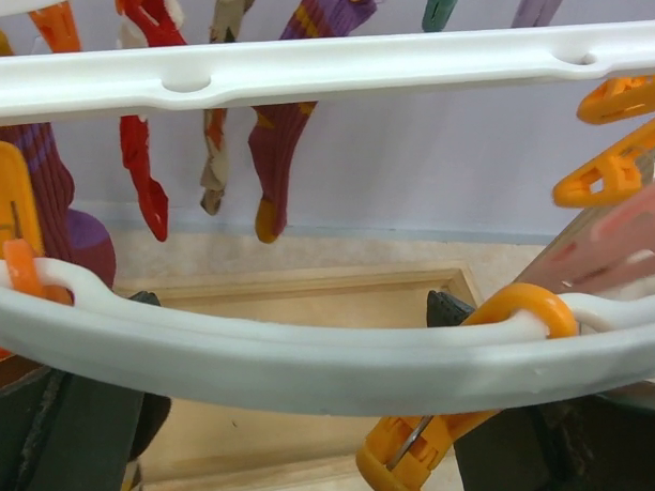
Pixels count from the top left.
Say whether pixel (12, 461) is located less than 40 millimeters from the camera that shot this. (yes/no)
No

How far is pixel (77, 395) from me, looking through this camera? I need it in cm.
9.0 centimeters or so.

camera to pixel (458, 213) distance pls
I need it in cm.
The depth is 73.0 centimeters.

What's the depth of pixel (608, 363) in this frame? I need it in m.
The depth is 0.070 meters.

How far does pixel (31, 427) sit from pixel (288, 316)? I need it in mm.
They're about 517 millimeters apart.

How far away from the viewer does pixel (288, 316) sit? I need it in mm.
Roughly 588 millimeters from the viewpoint.

